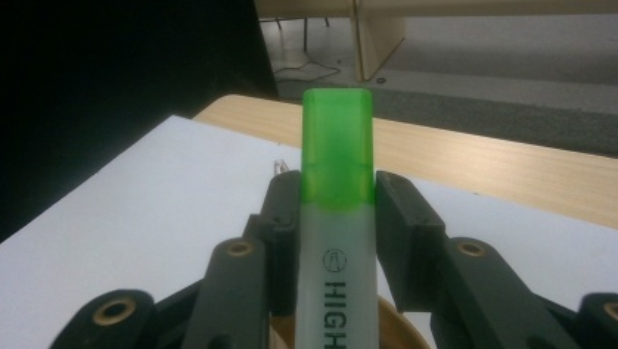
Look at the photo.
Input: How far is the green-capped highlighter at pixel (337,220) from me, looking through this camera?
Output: About 0.081 m.
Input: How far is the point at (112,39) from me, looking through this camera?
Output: About 0.818 m.
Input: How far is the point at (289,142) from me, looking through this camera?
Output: About 0.383 m.
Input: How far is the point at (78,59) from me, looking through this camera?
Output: About 0.766 m.
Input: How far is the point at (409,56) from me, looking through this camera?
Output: About 1.865 m.
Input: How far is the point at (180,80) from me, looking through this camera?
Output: About 0.995 m.
